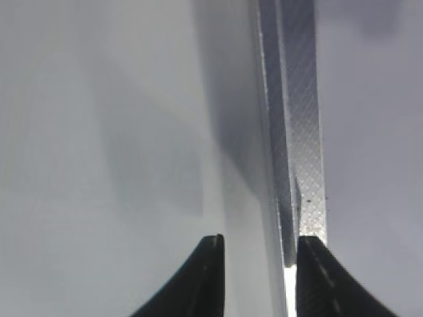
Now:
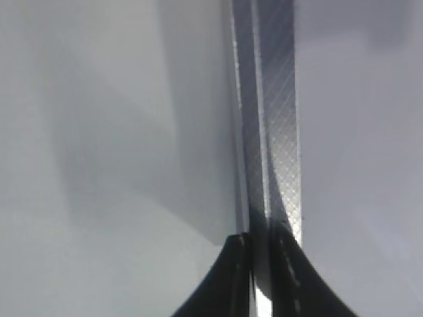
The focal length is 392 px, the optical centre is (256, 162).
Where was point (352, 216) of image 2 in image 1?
[371, 201]
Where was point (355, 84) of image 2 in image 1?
[371, 78]
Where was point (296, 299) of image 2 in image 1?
on the gripper
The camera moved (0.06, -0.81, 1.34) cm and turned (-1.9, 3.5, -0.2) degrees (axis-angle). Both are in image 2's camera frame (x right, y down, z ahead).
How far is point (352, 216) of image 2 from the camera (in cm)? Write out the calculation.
In image 1: (371, 201)
Lens distortion: small
With the camera's turn undone = (371, 201) rotated by (1.9, -3.5, 0.2) degrees = (345, 188)
Disparity in y = 188 - 216 = -28 px
Pixels from centre = 188 - 162 = 26 px
Depth = (focal length * move down - pixels from centre * move ahead) / disparity = (392 * (-0.81) - 26 * 1.34) / (-28) = (-317.52 - 34.84) / (-28) = -352.36 / (-28) = 12.6 cm
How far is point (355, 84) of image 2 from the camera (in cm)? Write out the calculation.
In image 1: (371, 78)
Lens distortion: small
With the camera's turn undone = (371, 78) rotated by (1.9, -3.5, 0.2) degrees = (346, 66)
Disparity in y = 66 - 84 = -18 px
Pixels from centre = 66 - 162 = -96 px
Depth = (focal length * move down - pixels from centre * move ahead) / disparity = (392 * (-0.81) - (-96) * 1.34) / (-18) = (-317.52 - (-128.64)) / (-18) = -188.88 / (-18) = 10.5 cm
